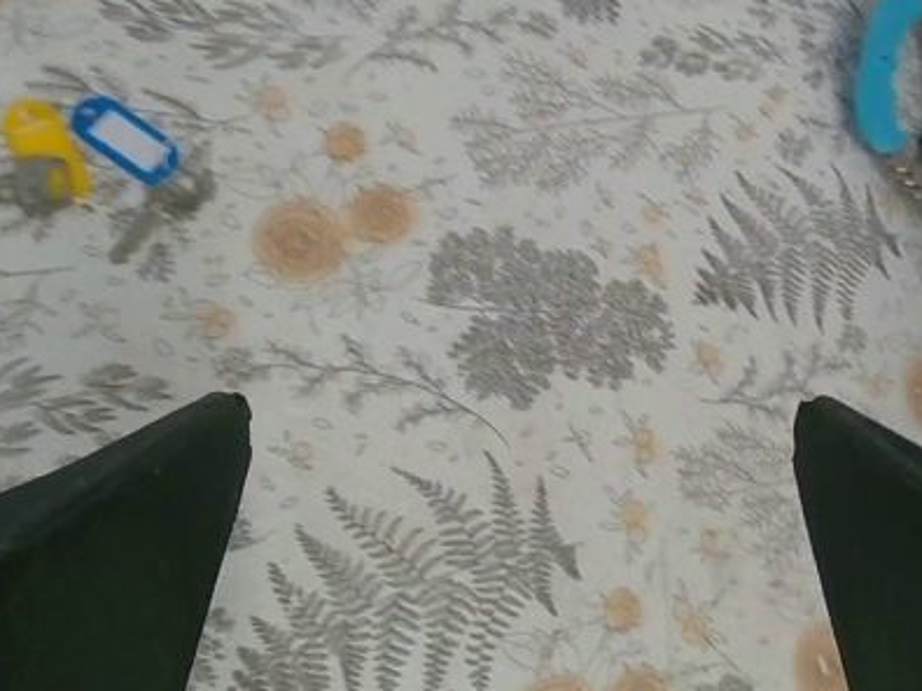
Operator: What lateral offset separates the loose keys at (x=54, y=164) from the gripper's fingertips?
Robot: left by 19 centimetres
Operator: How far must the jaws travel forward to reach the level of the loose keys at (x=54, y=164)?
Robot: 20 centimetres
